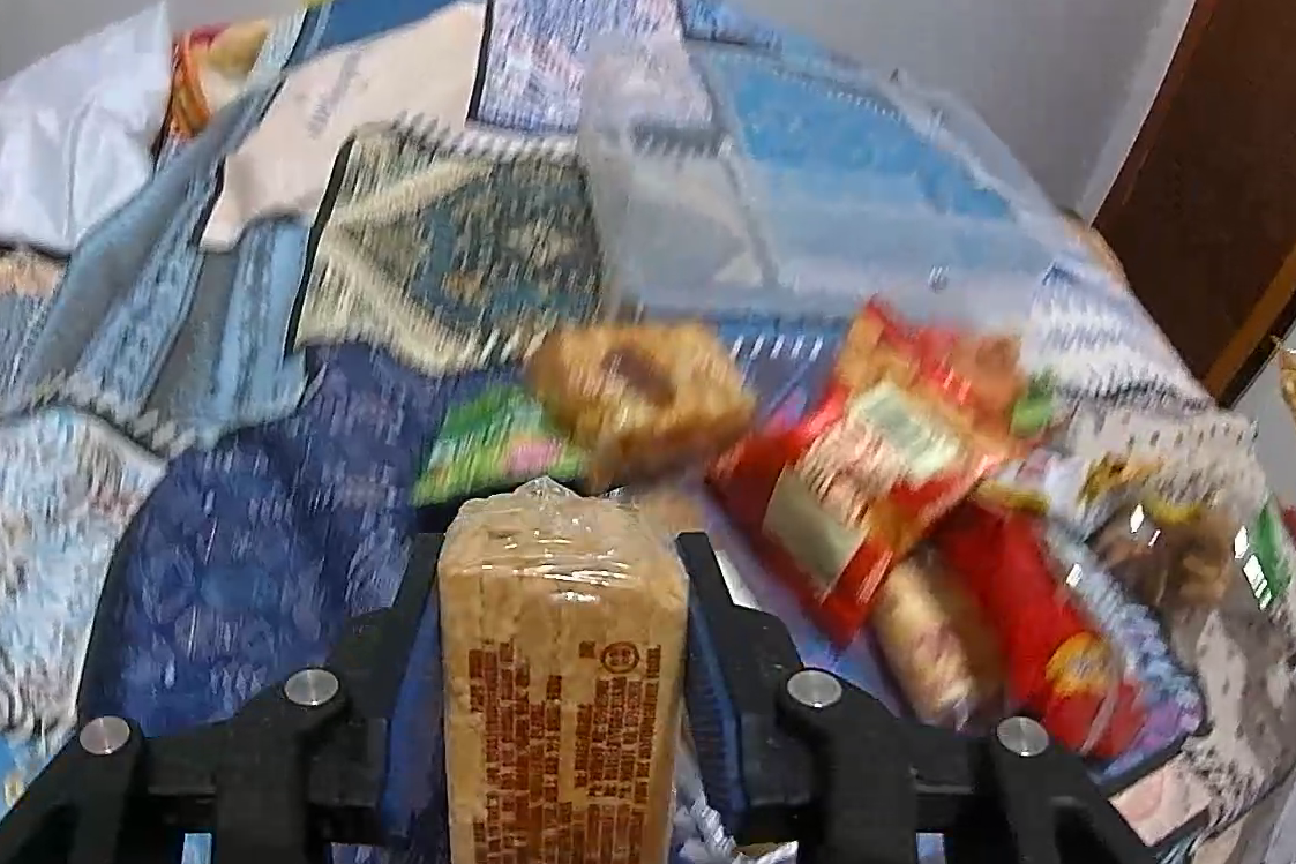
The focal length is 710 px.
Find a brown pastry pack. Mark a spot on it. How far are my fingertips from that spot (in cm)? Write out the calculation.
Where the fingertips would meet: at (565, 558), depth ~ 13.1 cm
Brown pastry pack: at (634, 390), depth ~ 22.8 cm
Ahead = object depth - fingertip depth = 22.8 - 13.1 = 9.7 cm
Right of the fingertips ~ 2.2 cm
Down from the fingertips ~ -2.9 cm
Distance = sqrt(ahead**2 + right**2 + down**2) = sqrt(9.7**2 + 2.2**2 + (-2.9)**2) = 10.4 cm
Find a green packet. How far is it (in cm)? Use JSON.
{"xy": [496, 443], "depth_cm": 22.1}
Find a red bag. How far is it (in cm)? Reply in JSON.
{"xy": [878, 446], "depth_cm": 19.8}
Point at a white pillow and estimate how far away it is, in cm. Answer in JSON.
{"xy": [35, 149], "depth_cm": 59.3}
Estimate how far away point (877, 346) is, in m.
0.230
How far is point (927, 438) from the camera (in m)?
0.196
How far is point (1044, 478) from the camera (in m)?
0.211
